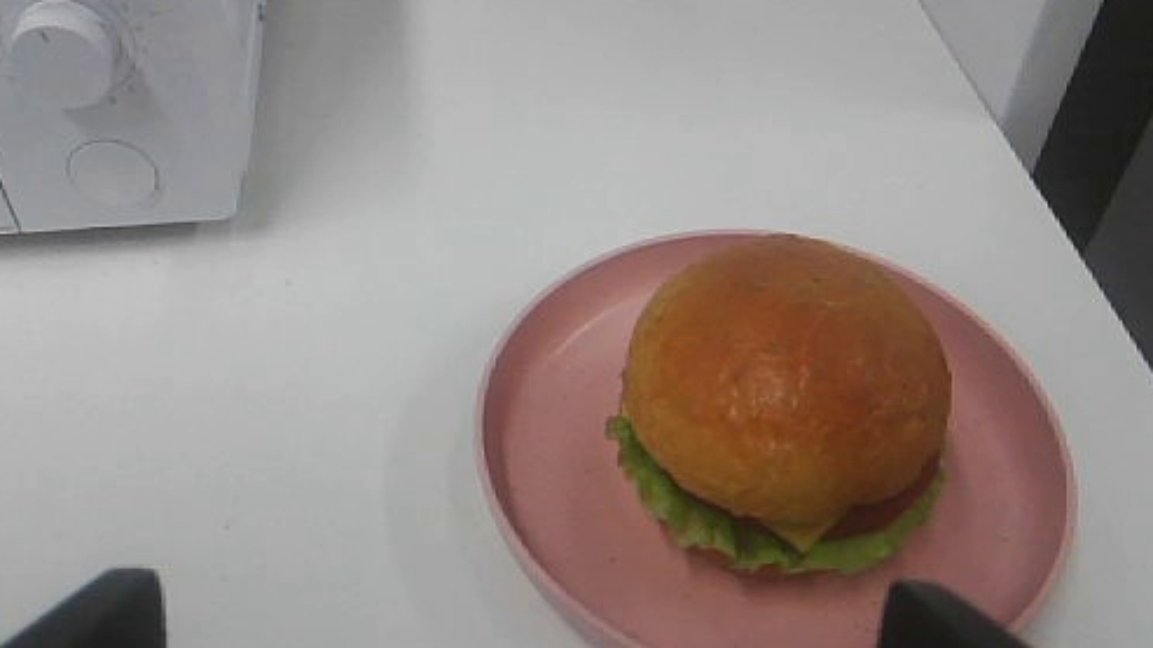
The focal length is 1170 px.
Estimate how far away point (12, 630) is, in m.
0.40
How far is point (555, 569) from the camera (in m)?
0.39
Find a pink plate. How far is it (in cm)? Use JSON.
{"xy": [564, 501], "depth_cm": 40.5}
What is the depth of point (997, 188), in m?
0.53
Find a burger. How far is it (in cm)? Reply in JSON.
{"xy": [786, 398], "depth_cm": 32.0}
